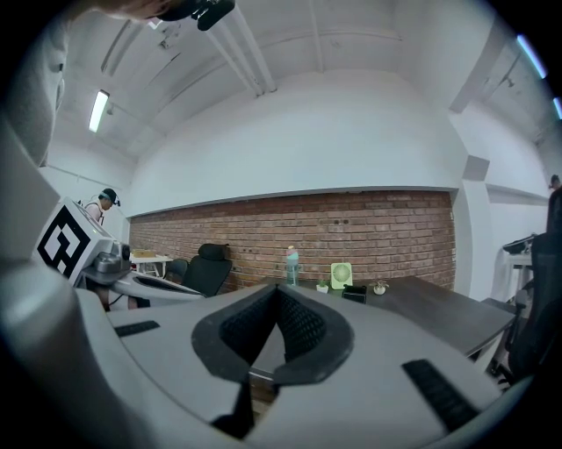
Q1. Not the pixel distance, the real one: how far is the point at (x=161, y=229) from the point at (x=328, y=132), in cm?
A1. About 256.5 cm

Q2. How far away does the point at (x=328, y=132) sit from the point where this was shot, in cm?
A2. About 94.6 cm

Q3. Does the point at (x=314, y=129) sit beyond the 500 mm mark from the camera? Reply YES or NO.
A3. YES

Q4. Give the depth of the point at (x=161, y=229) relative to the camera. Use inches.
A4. About 67.1 in

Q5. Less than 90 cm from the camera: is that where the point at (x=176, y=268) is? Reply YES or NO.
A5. NO

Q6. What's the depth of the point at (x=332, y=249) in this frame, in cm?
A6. About 95.2 cm

